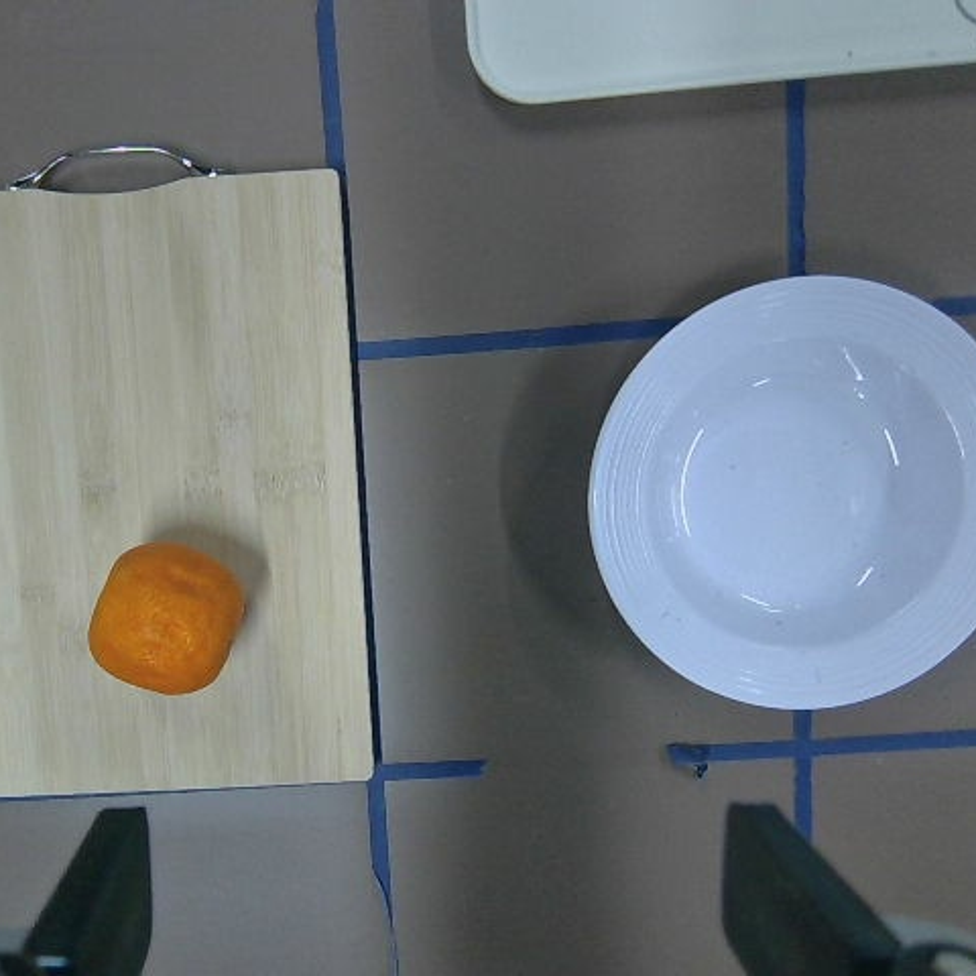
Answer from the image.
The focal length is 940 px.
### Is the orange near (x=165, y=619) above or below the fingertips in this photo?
Above.

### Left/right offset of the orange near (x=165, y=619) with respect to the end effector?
Left: 10.5 cm.

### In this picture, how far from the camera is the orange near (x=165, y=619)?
About 45.1 cm.

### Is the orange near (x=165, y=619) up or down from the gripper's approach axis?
Down.

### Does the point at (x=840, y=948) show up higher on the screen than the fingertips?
No.

